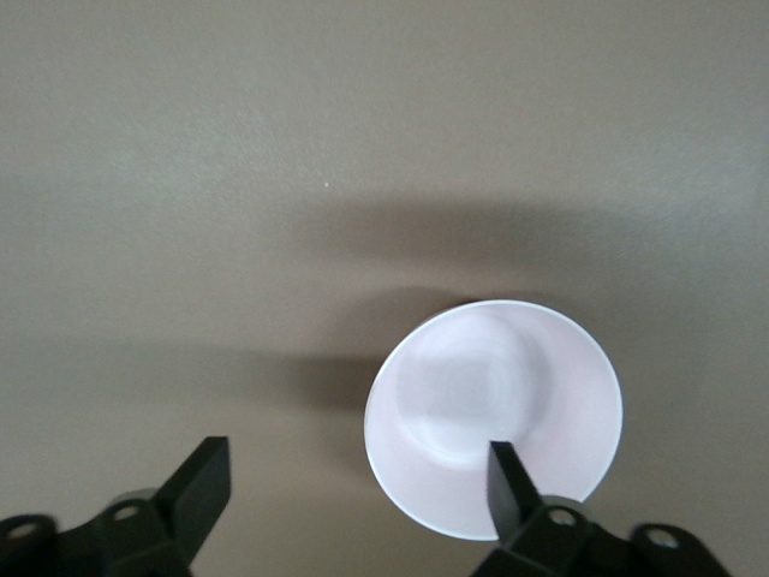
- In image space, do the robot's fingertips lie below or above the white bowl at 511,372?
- Below.
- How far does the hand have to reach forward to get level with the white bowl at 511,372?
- Approximately 3.6 inches.
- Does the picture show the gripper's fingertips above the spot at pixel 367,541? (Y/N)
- Y.
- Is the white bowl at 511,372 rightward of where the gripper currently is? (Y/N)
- Y.
